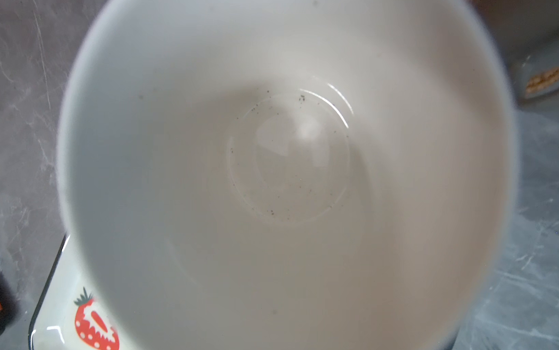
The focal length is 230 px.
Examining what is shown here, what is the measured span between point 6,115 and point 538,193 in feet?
1.83

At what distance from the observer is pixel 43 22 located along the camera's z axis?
0.865ft

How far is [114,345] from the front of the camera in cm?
24.7

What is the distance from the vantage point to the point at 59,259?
0.787 feet

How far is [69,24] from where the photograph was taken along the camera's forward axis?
0.848ft

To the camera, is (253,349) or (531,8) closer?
(253,349)

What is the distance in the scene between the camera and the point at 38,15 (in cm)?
26.5

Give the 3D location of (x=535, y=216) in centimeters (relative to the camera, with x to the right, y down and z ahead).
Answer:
(21.0, 3.1, 19.4)

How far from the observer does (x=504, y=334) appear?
19.9 cm

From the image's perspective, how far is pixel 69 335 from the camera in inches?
10.01

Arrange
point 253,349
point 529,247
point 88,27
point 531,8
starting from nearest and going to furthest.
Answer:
point 253,349, point 531,8, point 529,247, point 88,27

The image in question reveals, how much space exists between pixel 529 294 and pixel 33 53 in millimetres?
556

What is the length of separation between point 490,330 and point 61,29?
1.709 feet

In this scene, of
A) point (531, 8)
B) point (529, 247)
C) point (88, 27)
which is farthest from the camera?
point (88, 27)

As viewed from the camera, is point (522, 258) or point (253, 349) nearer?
point (253, 349)

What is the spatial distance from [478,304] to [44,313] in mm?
416

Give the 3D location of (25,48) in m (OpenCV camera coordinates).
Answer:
(-0.313, -0.146, 0.268)

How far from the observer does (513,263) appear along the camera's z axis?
7.77 inches

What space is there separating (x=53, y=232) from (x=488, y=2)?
45.3 centimetres

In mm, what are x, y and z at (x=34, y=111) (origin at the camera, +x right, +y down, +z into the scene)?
(-294, -71, 266)

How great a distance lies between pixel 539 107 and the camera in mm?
133

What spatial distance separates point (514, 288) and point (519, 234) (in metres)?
0.04
